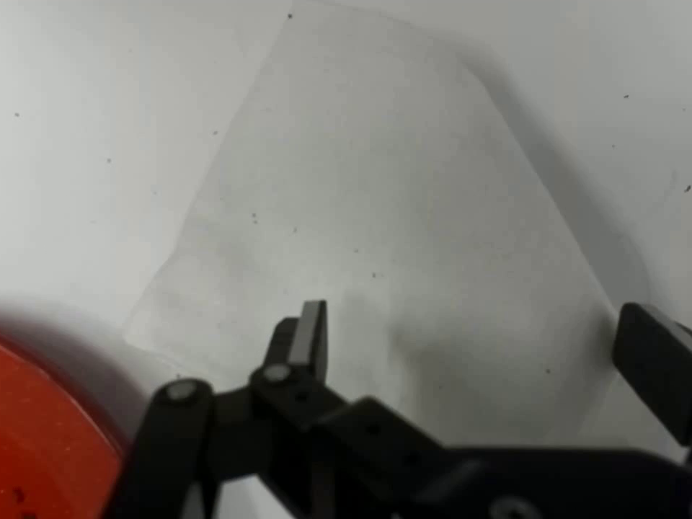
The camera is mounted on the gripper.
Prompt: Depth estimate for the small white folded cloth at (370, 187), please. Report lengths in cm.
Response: 20.4 cm

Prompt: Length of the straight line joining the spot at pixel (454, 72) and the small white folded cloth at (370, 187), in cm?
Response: 5.3 cm

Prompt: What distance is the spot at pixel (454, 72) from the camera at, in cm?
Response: 19.7 cm

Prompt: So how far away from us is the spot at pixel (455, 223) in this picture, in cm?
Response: 19.6 cm

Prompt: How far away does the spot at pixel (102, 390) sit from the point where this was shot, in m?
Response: 0.244 m

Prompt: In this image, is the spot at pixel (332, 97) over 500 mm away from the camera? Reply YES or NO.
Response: NO

